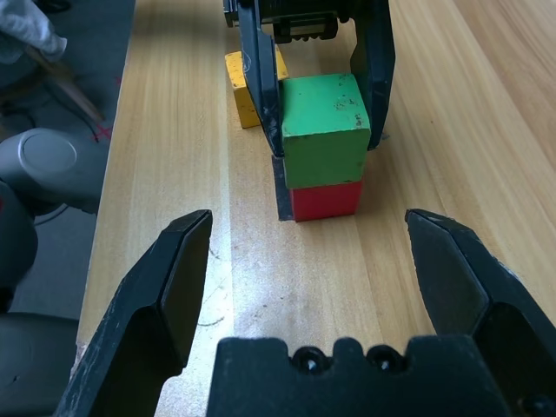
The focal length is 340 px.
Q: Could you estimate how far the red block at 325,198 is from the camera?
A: 197mm
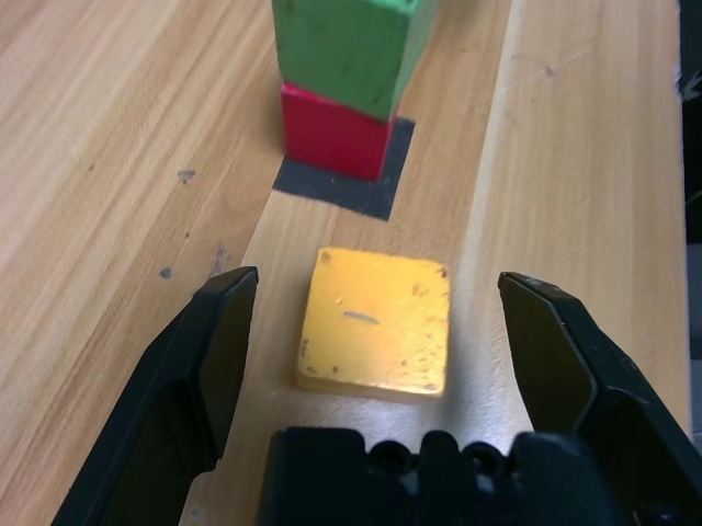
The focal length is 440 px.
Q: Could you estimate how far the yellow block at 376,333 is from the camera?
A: 116mm
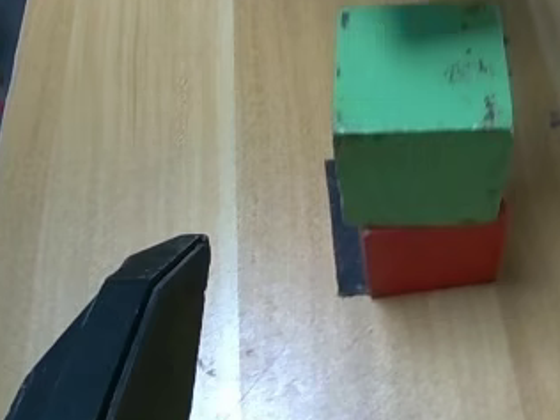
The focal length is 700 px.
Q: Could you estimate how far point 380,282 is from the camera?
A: 205mm
